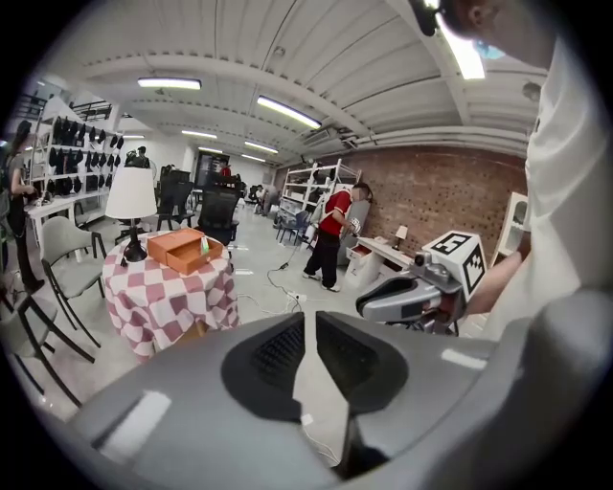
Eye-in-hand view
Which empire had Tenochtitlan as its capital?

The Aztec Empire

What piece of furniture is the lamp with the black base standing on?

It is standing on a round table covered with a cloth.

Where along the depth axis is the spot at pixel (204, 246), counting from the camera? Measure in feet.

1.8

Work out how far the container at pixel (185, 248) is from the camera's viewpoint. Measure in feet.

1.8

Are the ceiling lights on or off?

The ceiling lights are on.

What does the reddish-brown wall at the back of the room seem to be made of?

It seems to be made of brick.

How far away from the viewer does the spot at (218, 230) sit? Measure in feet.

5.7

